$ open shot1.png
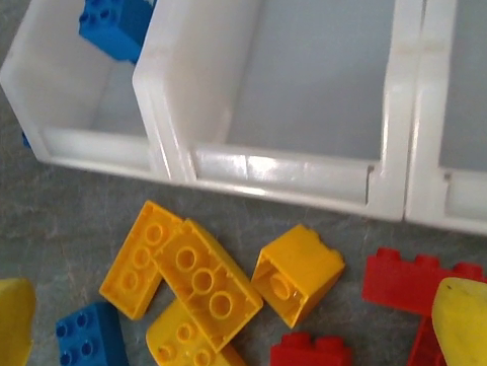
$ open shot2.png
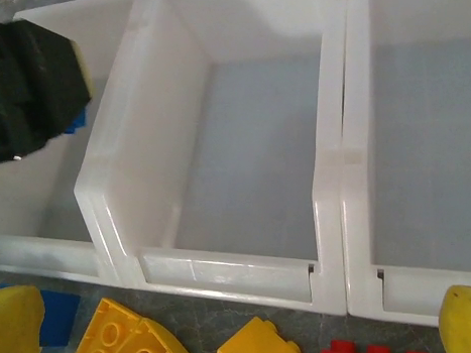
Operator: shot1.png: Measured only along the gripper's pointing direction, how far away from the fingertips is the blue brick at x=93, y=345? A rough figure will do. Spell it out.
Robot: eight centimetres
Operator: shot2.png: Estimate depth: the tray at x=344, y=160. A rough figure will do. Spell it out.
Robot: sixteen centimetres
